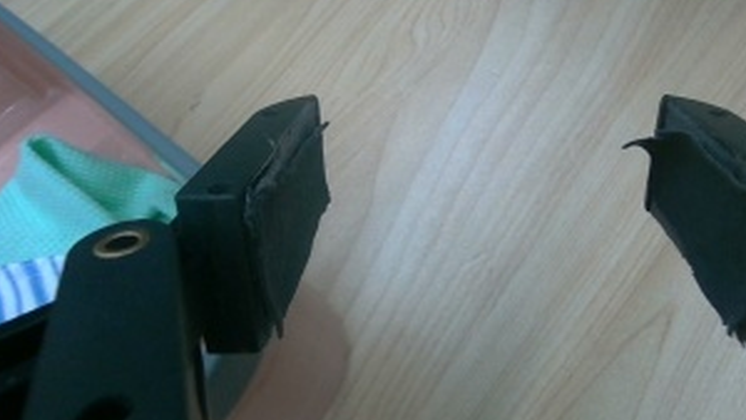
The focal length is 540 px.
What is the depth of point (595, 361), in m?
0.18
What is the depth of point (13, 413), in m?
0.06
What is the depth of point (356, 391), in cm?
18.6
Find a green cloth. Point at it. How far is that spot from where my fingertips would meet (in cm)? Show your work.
Where the fingertips would meet: at (498, 151), depth ≈ 11.2 cm
Green cloth: at (75, 192), depth ≈ 21.4 cm
Forward = object depth − fingertip depth = 21.4 − 11.2 = 10.2 cm
Right of the fingertips ≈ -15.9 cm
Down from the fingertips ≈ 1.8 cm
Straight-line distance = √(forward² + right² + down²) = √(10.2² + (-15.9)² + 1.8²) = 19.0 cm
